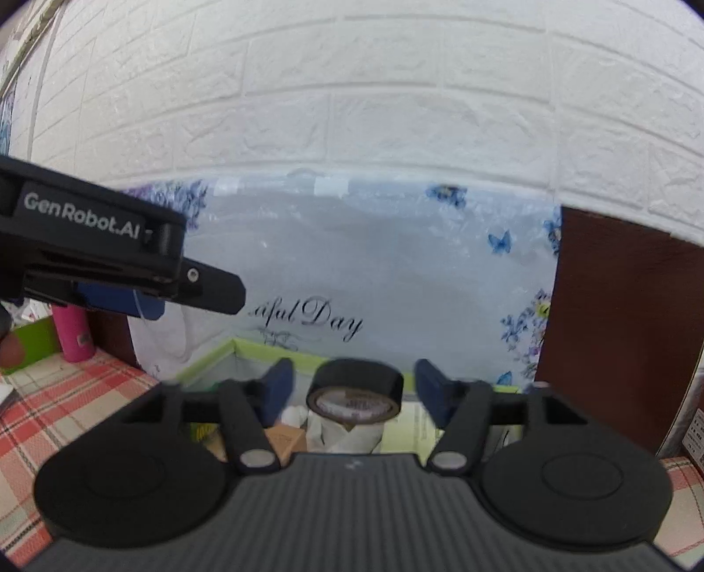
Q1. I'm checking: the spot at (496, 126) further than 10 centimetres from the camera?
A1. yep

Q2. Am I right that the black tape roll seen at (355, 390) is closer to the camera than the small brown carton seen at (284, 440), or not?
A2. yep

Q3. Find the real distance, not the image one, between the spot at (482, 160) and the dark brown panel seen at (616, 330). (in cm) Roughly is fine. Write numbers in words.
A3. nineteen centimetres

